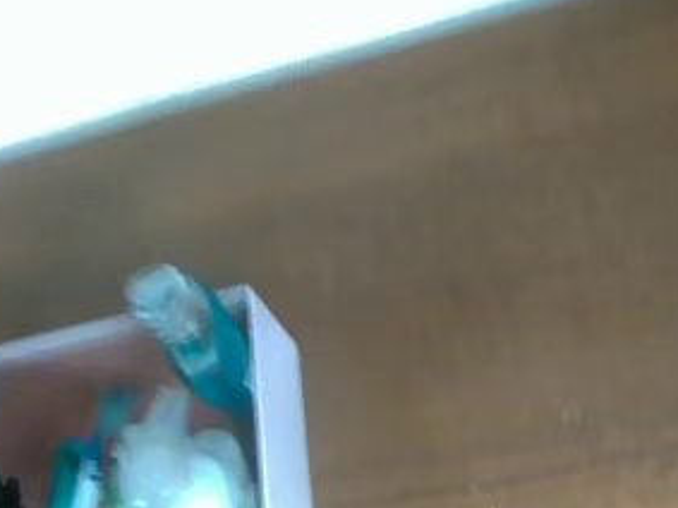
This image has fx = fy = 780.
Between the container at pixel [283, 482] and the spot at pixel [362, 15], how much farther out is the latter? That's about 21.4 cm.
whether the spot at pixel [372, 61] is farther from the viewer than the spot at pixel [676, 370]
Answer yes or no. yes
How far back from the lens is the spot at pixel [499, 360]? I'd estimate 52.3 cm.
